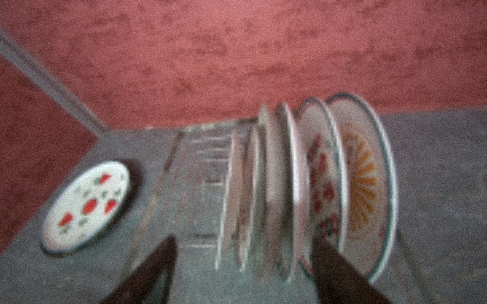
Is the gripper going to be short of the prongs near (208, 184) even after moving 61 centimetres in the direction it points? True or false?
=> false
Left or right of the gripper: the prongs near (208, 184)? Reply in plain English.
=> Should be left.
